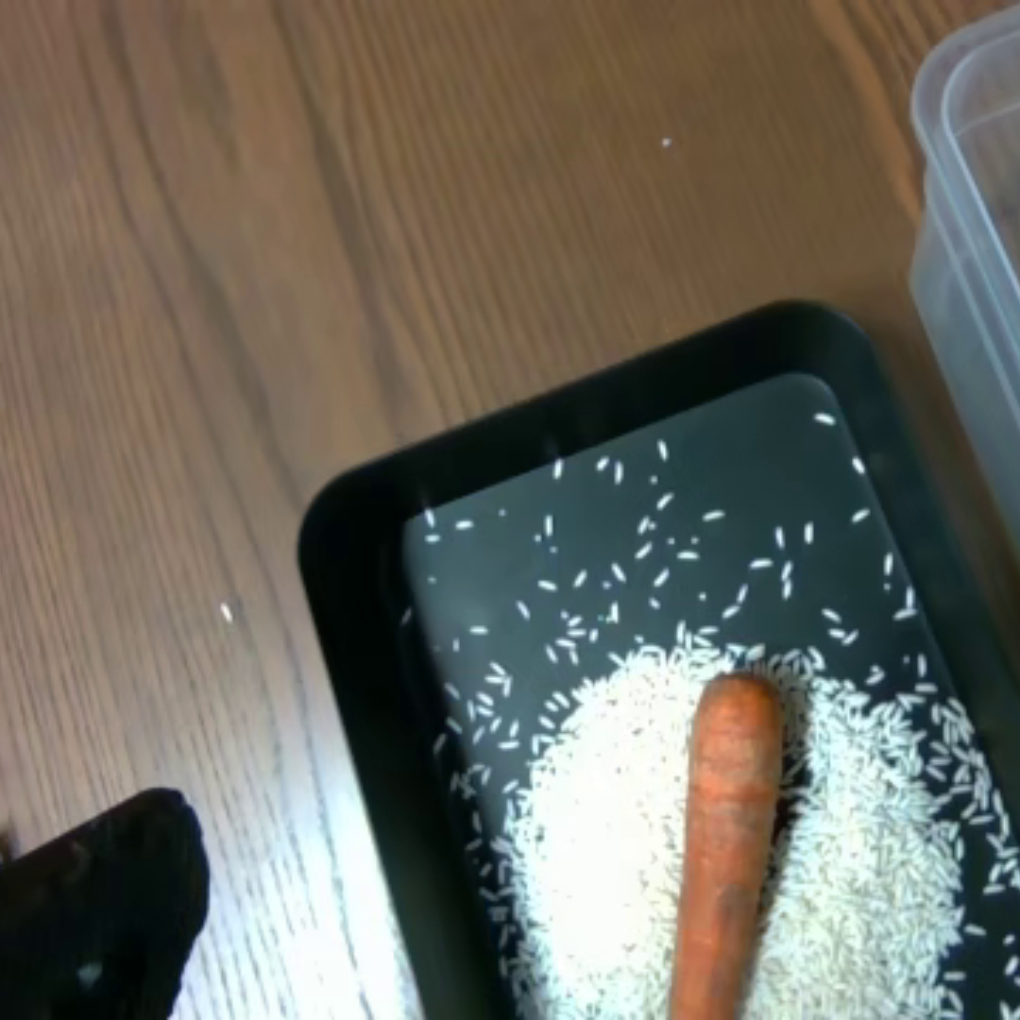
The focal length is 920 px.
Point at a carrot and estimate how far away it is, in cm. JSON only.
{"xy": [738, 740], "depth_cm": 26.6}
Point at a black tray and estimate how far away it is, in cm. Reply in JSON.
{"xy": [723, 395], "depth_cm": 31.0}
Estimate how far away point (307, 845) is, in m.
0.32
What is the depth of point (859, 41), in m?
0.33
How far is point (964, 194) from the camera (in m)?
0.21
